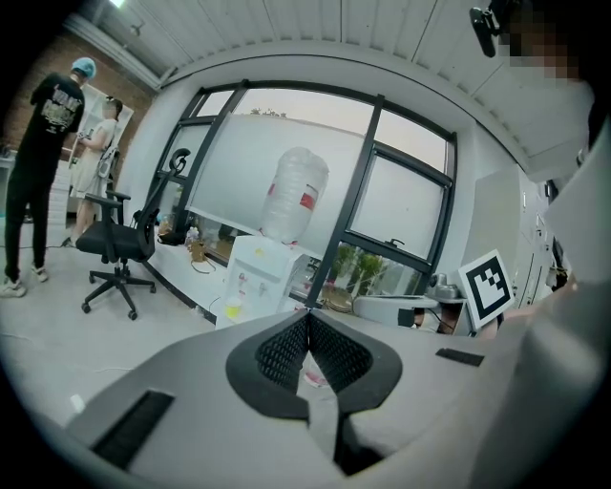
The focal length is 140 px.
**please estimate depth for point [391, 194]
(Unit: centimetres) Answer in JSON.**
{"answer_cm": 112.2}

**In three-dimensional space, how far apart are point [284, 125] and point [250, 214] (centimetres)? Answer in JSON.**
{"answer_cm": 99.5}

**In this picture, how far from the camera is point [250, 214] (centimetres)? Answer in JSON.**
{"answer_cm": 131.5}

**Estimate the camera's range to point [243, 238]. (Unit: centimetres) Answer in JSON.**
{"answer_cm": 63.1}

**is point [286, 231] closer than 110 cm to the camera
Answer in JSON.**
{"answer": true}

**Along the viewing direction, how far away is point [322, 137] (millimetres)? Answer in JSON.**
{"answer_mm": 1197}

